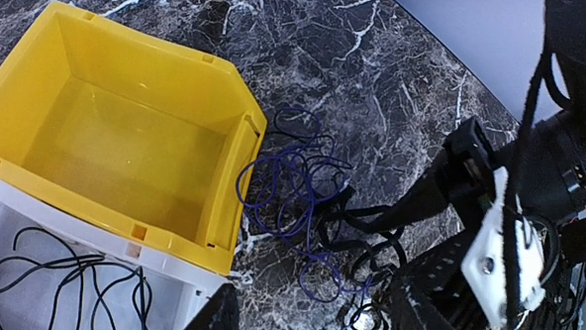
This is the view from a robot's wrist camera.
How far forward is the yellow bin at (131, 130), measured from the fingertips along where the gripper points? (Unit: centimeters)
15.0 centimeters more.
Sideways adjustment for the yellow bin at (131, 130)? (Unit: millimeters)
Roughly 140 millimeters left for the yellow bin at (131, 130).
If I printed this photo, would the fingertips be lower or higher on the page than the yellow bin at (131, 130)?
The fingertips are lower in the photo.
